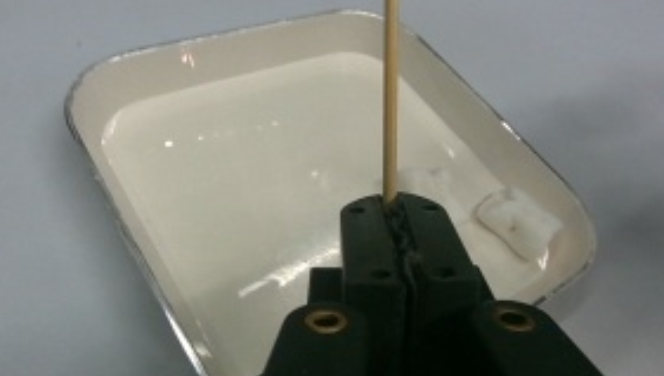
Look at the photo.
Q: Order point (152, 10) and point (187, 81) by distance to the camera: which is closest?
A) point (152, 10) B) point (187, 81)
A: B)
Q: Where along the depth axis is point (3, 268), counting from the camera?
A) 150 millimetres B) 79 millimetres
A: A)
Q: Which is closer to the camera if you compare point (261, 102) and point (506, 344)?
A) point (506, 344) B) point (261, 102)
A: A)
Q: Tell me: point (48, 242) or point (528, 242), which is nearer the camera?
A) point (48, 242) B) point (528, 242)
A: A)
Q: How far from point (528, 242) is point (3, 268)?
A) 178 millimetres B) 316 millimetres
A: A)
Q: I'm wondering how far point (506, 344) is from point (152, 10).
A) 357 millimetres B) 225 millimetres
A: B)
